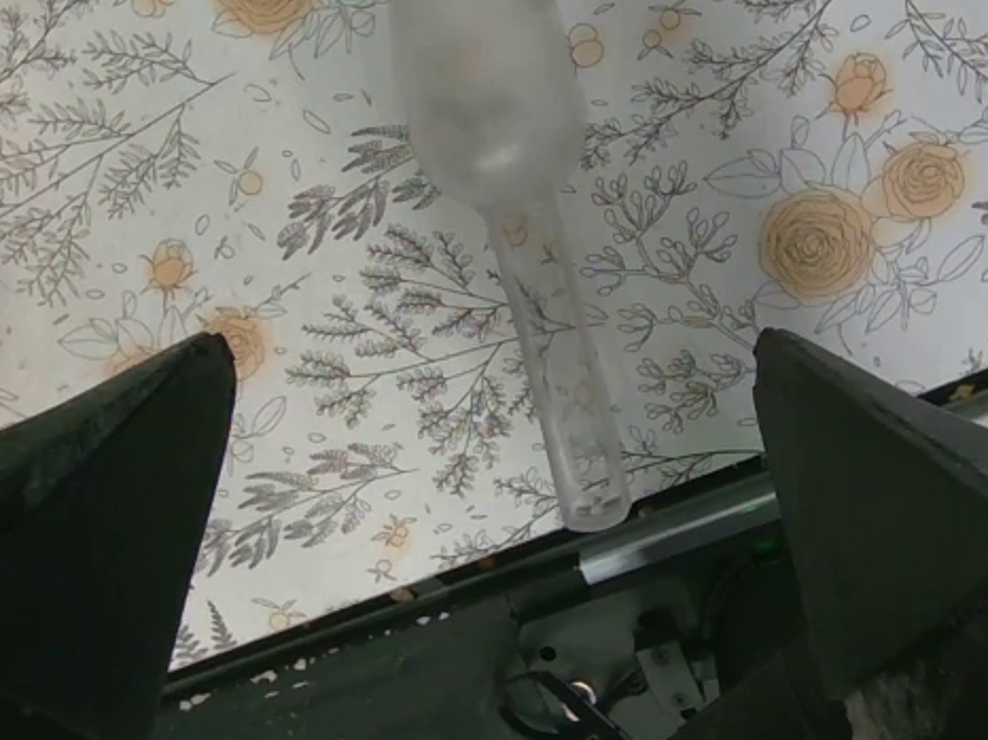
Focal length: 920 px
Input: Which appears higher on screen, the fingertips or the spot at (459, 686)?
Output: the fingertips
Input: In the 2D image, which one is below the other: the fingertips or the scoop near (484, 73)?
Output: the fingertips
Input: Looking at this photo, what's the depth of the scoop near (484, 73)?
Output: ~12.8 inches
